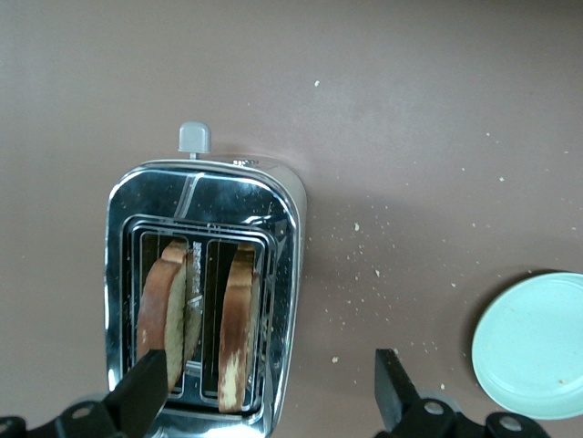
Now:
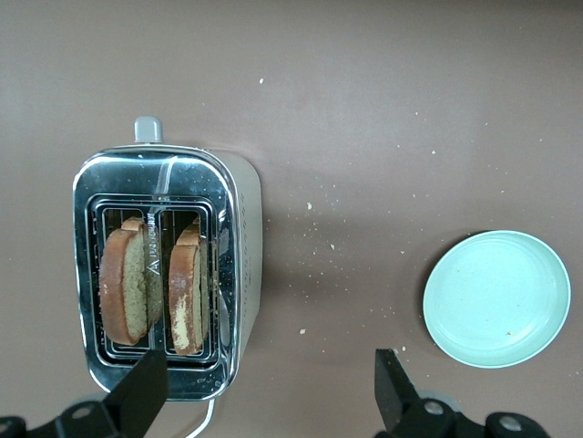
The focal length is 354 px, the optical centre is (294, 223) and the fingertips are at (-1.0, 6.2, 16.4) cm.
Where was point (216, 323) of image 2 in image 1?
[261, 370]
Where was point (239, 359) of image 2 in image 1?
[282, 409]
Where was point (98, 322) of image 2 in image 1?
[126, 358]
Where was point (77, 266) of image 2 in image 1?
[107, 295]
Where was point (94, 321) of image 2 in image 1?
[121, 356]
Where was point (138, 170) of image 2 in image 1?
[187, 191]
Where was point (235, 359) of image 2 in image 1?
[278, 408]
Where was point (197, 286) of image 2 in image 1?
[249, 335]
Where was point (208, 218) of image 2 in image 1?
[264, 252]
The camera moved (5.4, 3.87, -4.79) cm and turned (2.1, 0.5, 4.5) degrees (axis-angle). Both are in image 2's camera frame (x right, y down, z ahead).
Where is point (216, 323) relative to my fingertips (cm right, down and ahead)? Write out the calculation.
Same point in image 1: (261, 370)
Lens distortion: small
Without the rotation = (261, 370) rotated by (-2.1, -0.5, -4.5) degrees = (270, 388)
Shift in y = 388 - 323 = 65 px
Pixels from centre = 388 - 223 = 165 px
Depth = (focal length * move down - pixels from centre * move ahead) / shift = (354 * 3.87 - 165 * (-4.79)) / 65 = (1369.98 - (-790.35)) / 65 = 2160.33 / 65 = 33.2 cm
Right of the camera = (x - centre x) * depth / focal length = (216 - 294) * 33.2 / 354 = -7.3 cm
Down from the camera = (y - centre y) * depth / focal length = (323 - 223) * 33.2 / 354 = 9.4 cm
Offset = (right, down, depth) - fingertips = (-7.3, 9.4, 33.2) - (-1.0, 6.2, 16.4) = (-6.3, 3.2, 16.8) cm
Between the fingers? no
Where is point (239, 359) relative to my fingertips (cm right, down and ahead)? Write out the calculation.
Same point in image 1: (282, 409)
Lens distortion: small
Without the rotation = (282, 409) rotated by (-2.1, -0.5, -4.5) degrees = (294, 426)
Shift in y = 426 - 359 = 67 px
Pixels from centre = 426 - 223 = 203 px
Depth = (focal length * move down - pixels from centre * move ahead) / shift = (354 * 3.87 - 203 * (-4.79)) / 67 = (1369.98 - (-972.37)) / 67 = 2342.35 / 67 = 35.0 cm
Right of the camera ~ -5.5 cm
Down from the camera ~ 13.6 cm
Offset = (right, down, depth) - fingertips = (-5.5, 13.6, 35.0) - (-1.0, 6.2, 16.4) = (-4.5, 7.4, 18.6) cm
Between the fingers? no
